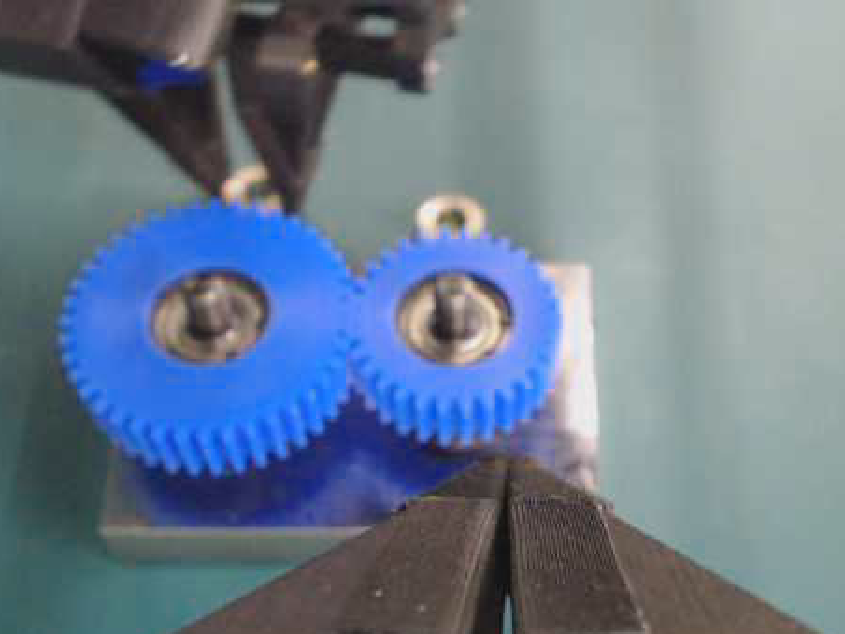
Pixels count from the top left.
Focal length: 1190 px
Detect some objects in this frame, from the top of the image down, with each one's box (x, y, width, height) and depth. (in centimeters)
- blue plastic gear: [60, 202, 293, 273], 32.8 cm
- blue plastic gear: [353, 234, 210, 213], 33.1 cm
- metal base plate: [99, 264, 501, 299], 36.9 cm

